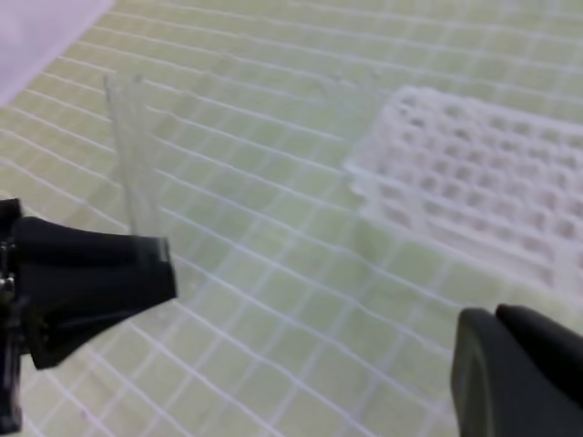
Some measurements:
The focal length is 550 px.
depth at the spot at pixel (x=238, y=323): 48.3 centimeters
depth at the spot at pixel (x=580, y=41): 55.6 centimeters
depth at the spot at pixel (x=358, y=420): 40.1 centimeters
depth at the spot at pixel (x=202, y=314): 50.1 centimeters
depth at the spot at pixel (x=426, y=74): 60.0 centimeters
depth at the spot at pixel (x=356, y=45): 67.2 centimeters
